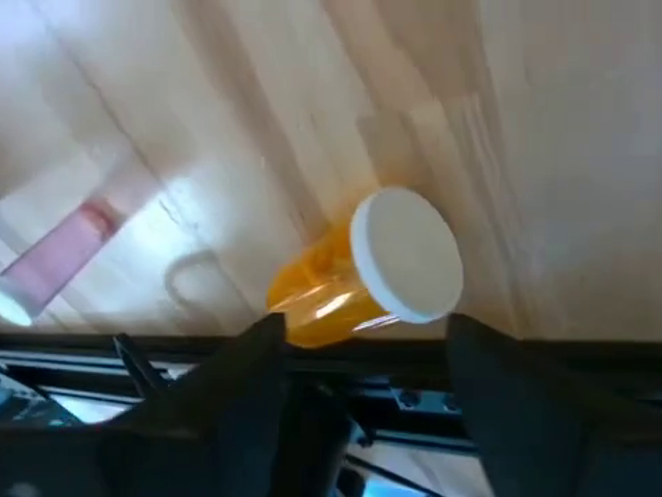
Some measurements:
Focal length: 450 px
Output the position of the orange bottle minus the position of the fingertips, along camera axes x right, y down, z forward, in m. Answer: (0.004, -0.012, 0.029)
